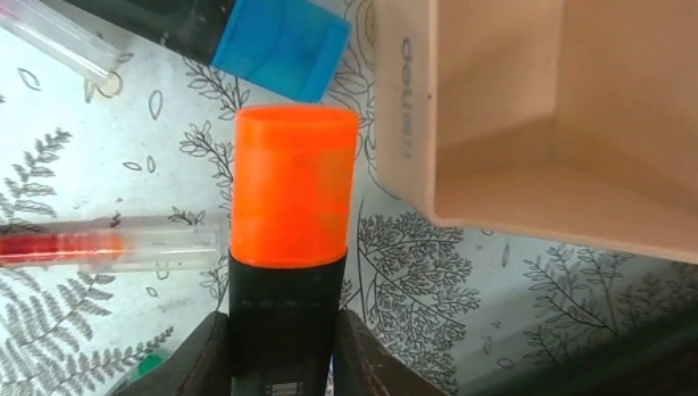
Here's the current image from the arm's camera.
From where the picture was taken, the spot at 256,276 is about 0.123 meters away.
From where the picture was taken, the spot at 299,333 is about 0.130 meters away.
From the lens, the spot at 688,25 is about 0.147 meters away.
